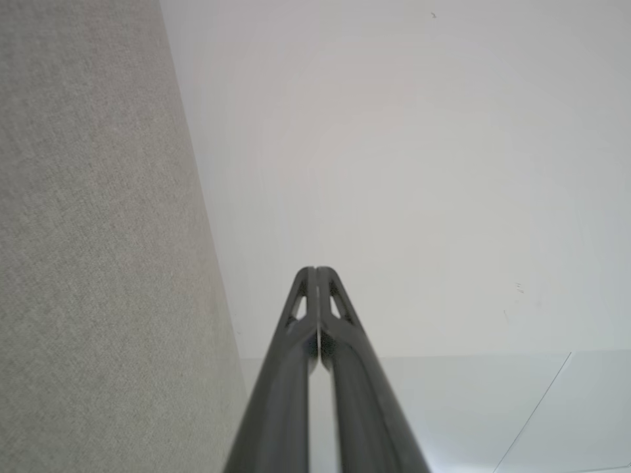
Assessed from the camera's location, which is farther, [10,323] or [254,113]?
[254,113]

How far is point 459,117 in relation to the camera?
50.1 cm

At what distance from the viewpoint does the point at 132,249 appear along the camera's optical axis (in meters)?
0.239

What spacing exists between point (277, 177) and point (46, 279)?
42.0 centimetres

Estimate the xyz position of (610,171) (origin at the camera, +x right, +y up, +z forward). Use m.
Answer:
(0.485, 0.108, 0.509)

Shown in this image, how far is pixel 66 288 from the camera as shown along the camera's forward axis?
0.174 meters

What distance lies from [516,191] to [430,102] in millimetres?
216

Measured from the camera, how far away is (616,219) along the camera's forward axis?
1.780ft

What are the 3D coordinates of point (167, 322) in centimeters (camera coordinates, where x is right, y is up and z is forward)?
(-13.4, -7.9, 28.9)

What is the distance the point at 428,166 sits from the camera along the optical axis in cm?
53.7

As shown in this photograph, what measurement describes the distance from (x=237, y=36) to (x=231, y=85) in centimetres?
6.6

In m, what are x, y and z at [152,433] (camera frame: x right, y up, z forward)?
(-0.132, -0.160, 0.250)

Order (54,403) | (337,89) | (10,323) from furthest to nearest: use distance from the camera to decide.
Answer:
(337,89) → (54,403) → (10,323)

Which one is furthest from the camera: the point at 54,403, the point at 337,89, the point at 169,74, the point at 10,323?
the point at 337,89

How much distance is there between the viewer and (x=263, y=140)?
0.531 m

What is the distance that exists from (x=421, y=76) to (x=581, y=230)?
1.304ft

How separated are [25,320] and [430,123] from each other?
1.730ft

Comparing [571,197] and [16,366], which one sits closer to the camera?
[16,366]

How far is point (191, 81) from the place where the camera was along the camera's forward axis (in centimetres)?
49.9

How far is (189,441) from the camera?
321 millimetres

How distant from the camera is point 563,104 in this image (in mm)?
477

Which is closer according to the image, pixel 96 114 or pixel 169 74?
pixel 96 114

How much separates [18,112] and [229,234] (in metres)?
0.460
